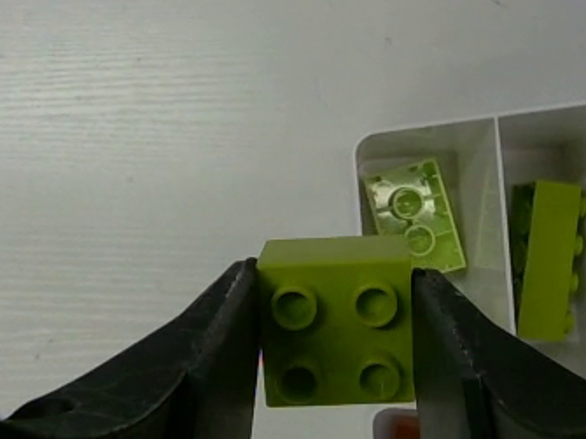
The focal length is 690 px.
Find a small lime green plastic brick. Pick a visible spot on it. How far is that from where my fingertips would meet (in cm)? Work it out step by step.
Where the fingertips would meet: pixel (335, 280), depth ≈ 14.9 cm
Small lime green plastic brick: pixel (334, 296), depth ≈ 13.6 cm
Forward = object depth - fingertip depth = 13.6 - 14.9 = -1.3 cm
Right of the fingertips ≈ 0.0 cm
Down from the fingertips ≈ 0.1 cm
Distance = √(forward² + right² + down²) = √((-1.3)² + 0.0² + 0.1²) = 1.3 cm
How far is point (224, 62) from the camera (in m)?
0.318
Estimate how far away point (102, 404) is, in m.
0.076
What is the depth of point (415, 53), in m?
0.317
